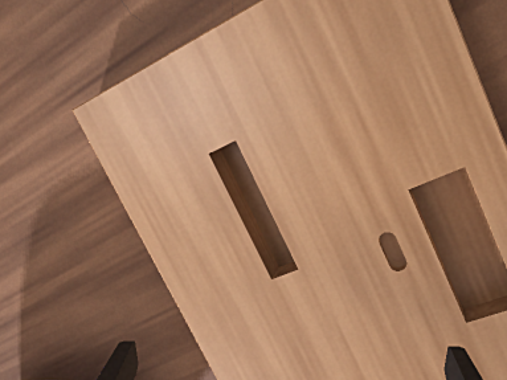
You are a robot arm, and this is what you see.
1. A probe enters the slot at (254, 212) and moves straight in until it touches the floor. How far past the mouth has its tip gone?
0.5 inches
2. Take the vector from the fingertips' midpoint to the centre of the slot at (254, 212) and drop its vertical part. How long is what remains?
1.2 inches
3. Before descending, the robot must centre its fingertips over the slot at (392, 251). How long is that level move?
0.8 inches
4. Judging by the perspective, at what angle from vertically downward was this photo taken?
21 degrees
